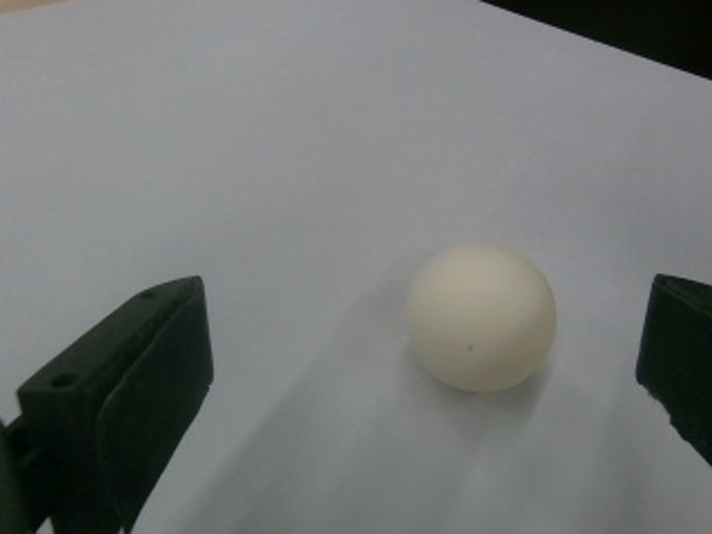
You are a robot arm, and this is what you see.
distance between the surface at 517,81 and the surface at 292,314 = 20.8 centimetres
the surface at 292,314 depth from viewpoint = 15.3 centimetres
the surface at 606,392 z distance from camera = 14.3 centimetres
line length the surface at 254,417 to the surface at 653,196 = 19.5 centimetres
